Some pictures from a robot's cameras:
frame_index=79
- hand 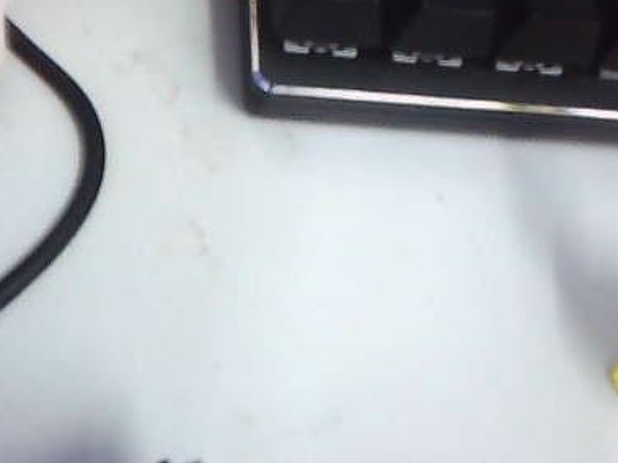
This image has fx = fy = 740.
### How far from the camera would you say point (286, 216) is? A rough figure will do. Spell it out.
Fifteen centimetres

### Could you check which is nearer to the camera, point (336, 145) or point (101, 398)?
Point (101, 398)

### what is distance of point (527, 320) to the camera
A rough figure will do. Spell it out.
Sixteen centimetres

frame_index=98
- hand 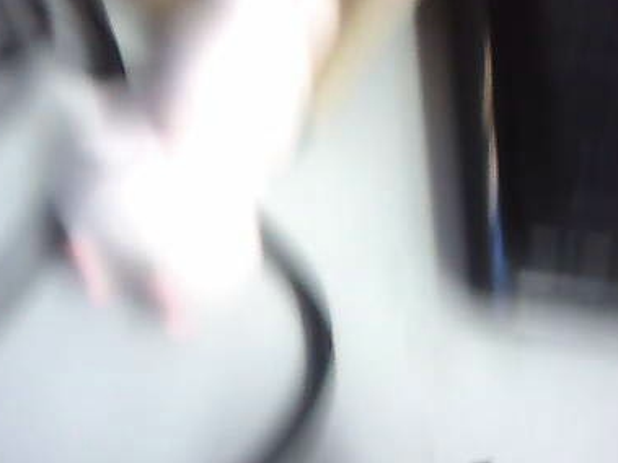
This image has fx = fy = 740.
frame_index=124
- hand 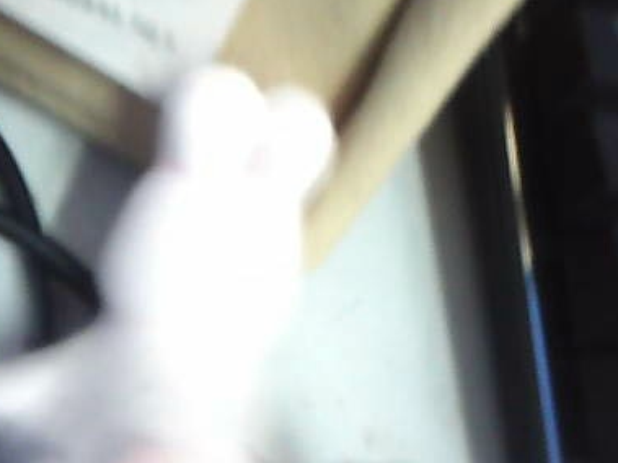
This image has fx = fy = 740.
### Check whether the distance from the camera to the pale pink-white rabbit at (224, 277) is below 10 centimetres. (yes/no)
Yes

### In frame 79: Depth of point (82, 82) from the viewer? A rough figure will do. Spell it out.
Fifteen centimetres

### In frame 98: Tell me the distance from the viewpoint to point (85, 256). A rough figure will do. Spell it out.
Thirteen centimetres

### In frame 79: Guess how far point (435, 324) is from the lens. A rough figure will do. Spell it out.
Fifteen centimetres

